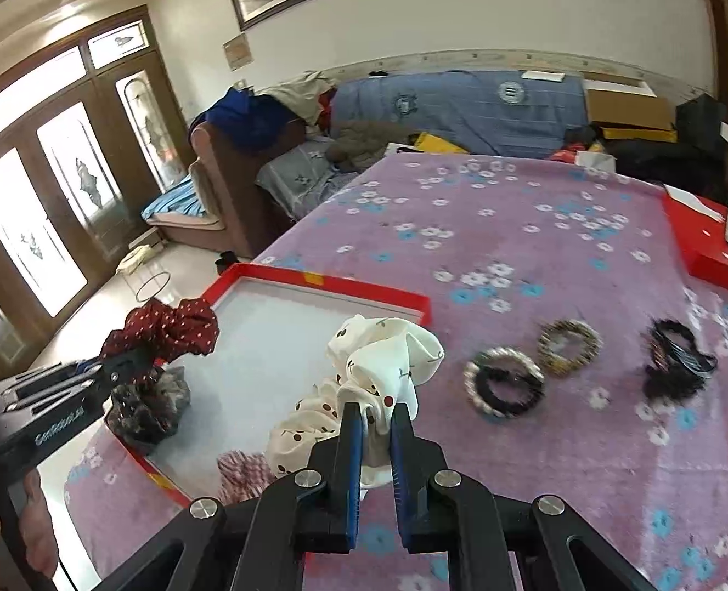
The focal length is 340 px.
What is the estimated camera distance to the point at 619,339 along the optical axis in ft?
0.832

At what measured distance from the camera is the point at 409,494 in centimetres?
7.0

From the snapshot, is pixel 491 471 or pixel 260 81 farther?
pixel 260 81

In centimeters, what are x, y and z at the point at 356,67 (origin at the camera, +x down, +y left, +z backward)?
(-148.7, 5.7, -181.9)

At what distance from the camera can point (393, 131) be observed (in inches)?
64.02

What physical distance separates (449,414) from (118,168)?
3.711 metres

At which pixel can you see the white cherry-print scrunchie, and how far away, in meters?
(377,363), 0.130 meters

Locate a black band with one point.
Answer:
(503, 382)

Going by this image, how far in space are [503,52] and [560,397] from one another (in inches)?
71.98

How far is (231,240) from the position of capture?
202.0cm

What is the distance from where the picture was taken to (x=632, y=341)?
247 mm

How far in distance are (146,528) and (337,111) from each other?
209.4 centimetres

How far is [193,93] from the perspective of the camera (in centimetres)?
275.2

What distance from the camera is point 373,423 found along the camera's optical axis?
0.119 m

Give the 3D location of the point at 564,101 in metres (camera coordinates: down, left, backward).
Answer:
(-0.887, -0.874, -1.117)

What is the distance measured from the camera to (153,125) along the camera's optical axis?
2.737 metres

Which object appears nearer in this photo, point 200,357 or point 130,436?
point 130,436

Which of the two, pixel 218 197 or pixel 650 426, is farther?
pixel 218 197

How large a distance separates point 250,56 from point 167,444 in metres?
2.931

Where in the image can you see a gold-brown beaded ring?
(569,347)
